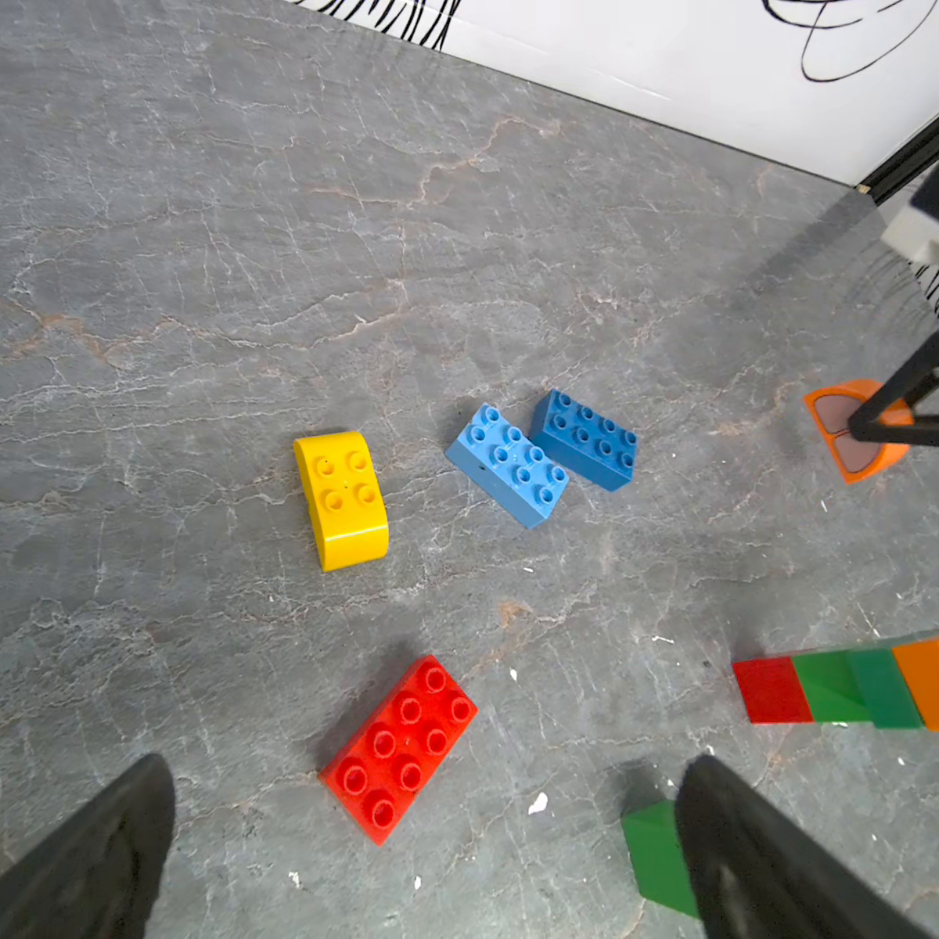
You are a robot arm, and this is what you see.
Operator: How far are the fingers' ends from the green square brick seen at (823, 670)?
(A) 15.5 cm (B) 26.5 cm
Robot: (B) 26.5 cm
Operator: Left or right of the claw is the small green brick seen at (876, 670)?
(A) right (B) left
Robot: (A) right
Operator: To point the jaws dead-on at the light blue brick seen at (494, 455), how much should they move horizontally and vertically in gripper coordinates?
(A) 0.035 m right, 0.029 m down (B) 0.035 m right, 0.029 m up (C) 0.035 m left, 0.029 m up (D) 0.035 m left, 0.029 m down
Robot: (A) 0.035 m right, 0.029 m down
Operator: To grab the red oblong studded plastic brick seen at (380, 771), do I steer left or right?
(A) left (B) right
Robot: (A) left
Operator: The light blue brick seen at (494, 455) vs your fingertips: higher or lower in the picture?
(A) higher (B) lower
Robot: (A) higher
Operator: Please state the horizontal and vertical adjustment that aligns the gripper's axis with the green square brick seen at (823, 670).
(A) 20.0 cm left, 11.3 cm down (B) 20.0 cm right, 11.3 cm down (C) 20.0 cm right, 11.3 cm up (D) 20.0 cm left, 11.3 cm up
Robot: (B) 20.0 cm right, 11.3 cm down
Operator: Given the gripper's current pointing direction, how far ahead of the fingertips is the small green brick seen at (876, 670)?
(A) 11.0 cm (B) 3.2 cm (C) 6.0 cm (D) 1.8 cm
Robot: (A) 11.0 cm
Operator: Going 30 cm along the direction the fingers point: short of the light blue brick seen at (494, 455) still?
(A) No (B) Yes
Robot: (A) No
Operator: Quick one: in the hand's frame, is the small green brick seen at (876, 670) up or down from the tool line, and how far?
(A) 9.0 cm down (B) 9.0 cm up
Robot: (A) 9.0 cm down
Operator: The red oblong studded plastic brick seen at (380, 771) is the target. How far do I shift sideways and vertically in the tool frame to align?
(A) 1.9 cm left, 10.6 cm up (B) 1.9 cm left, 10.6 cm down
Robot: (B) 1.9 cm left, 10.6 cm down
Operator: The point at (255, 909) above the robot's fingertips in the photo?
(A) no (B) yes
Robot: (A) no
